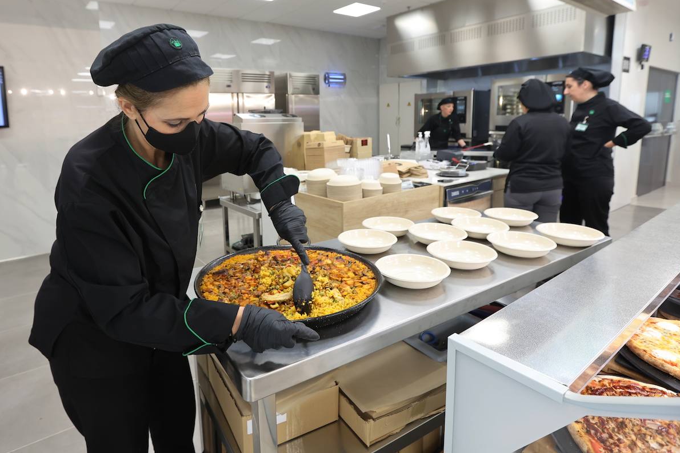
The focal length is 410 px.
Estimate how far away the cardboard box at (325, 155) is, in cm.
367.6
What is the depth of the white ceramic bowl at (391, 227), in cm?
191.8
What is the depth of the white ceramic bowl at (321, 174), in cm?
297.9
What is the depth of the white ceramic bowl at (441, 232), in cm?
179.1
